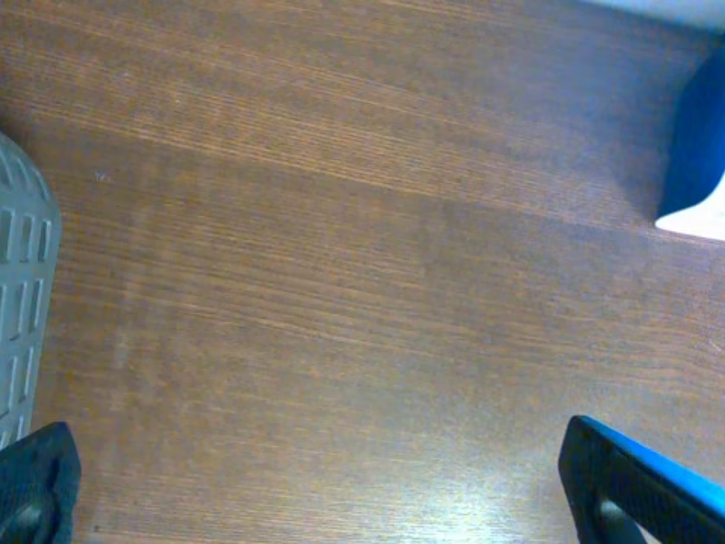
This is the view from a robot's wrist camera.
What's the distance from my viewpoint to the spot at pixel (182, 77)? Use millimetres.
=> 303 mm.
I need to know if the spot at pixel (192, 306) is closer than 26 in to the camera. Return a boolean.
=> True
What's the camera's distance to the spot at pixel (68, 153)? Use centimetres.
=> 29.2 cm.
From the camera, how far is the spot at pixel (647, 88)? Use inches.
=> 14.1 in.
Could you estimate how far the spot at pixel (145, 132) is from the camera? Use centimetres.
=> 30.0 cm.
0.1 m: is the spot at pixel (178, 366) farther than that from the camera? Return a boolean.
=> True
